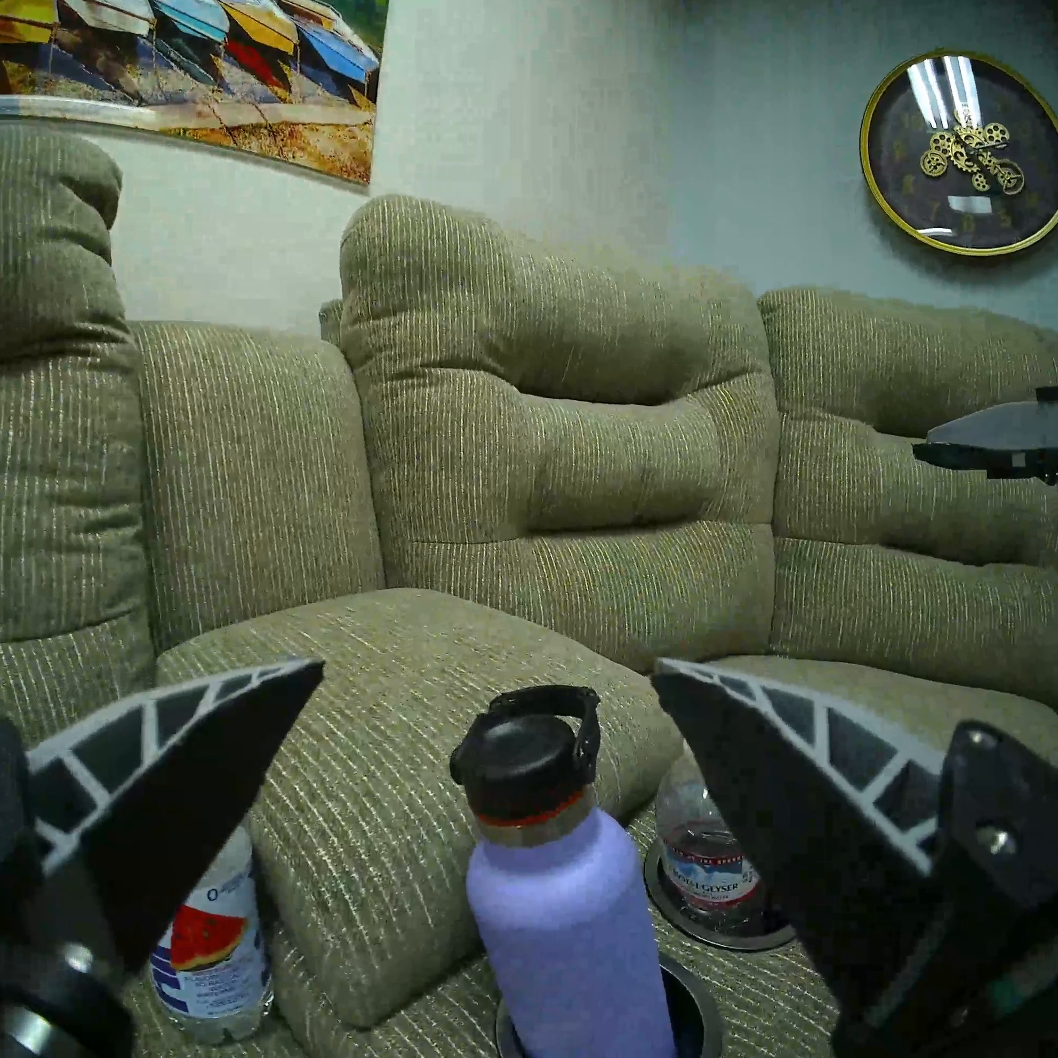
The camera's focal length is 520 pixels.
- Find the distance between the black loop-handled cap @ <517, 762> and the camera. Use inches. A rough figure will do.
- 7 inches
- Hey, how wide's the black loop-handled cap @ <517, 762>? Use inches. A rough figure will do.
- 2 inches
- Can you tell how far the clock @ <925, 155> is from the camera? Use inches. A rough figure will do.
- 39 inches
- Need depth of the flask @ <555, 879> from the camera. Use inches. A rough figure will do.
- 7 inches
